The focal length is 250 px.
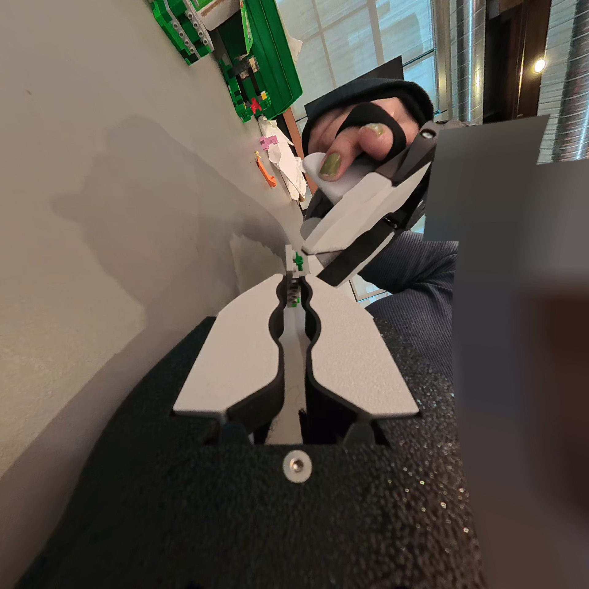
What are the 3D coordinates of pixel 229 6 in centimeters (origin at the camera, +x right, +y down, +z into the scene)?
(-9.7, -42.5, 36.4)

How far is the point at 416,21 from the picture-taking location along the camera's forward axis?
312.1 cm

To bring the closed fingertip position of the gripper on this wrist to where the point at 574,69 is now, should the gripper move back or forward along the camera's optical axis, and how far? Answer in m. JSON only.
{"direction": "forward", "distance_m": 1.626}

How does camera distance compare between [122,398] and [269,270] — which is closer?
[122,398]

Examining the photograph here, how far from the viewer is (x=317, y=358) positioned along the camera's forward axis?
79 millimetres

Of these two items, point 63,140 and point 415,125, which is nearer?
point 63,140

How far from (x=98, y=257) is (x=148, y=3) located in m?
0.283

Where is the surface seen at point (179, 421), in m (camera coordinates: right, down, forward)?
(-0.029, 0.031, 0.061)

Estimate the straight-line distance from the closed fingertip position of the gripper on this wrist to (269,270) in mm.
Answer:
163

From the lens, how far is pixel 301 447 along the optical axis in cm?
5.3

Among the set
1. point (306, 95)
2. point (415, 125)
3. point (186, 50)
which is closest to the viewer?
point (415, 125)

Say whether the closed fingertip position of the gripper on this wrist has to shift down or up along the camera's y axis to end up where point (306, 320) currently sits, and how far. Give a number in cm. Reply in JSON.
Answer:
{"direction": "down", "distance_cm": 2.0}

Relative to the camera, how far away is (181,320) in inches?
4.93

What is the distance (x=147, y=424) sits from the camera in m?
0.060

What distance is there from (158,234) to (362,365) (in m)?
0.120

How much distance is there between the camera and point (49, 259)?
0.255 feet

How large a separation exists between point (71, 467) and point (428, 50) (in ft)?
16.289

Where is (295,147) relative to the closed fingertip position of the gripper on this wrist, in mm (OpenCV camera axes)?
(4, -509, 728)

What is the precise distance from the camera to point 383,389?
0.226 ft

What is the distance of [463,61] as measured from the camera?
109.63 inches

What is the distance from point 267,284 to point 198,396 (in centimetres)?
5.9

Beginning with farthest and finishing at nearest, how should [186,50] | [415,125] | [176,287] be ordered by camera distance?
1. [186,50]
2. [415,125]
3. [176,287]

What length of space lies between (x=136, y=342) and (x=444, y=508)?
4.13 inches

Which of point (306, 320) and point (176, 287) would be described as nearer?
point (306, 320)

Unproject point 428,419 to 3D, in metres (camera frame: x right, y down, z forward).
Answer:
(0.034, 0.031, 0.062)

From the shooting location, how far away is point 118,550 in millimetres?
39

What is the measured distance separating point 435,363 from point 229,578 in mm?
315
